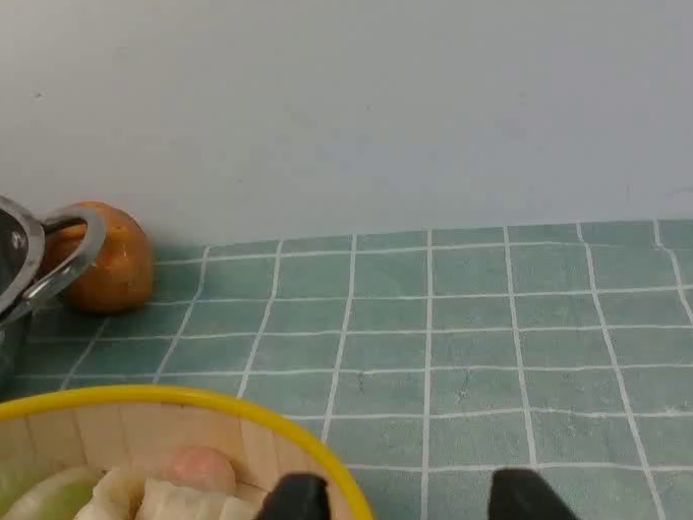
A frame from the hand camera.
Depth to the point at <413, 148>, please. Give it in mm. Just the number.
582

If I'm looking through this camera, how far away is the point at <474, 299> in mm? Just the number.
530

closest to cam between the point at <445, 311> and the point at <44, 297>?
point at <44, 297>

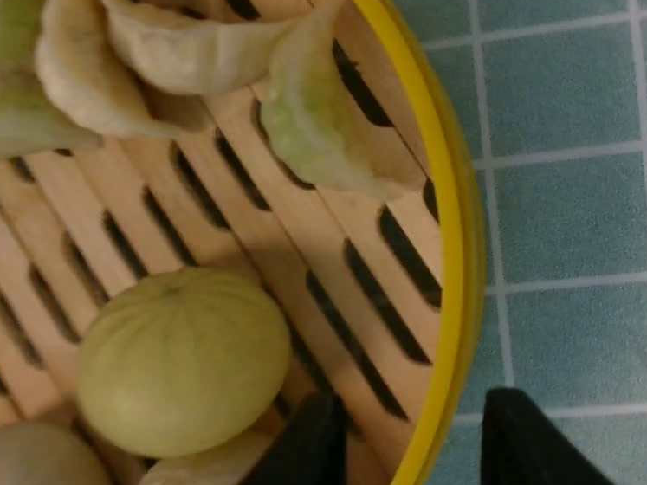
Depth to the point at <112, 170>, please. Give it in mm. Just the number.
269

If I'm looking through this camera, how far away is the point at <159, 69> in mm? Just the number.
232

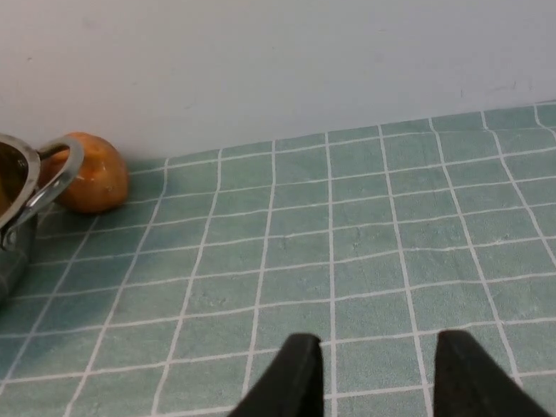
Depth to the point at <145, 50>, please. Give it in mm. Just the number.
567

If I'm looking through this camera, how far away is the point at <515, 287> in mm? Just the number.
376

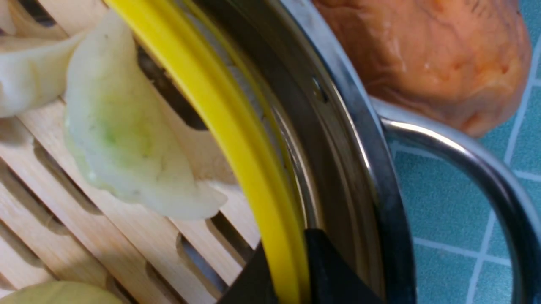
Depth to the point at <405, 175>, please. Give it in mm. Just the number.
171

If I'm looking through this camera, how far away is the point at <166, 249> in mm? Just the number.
154

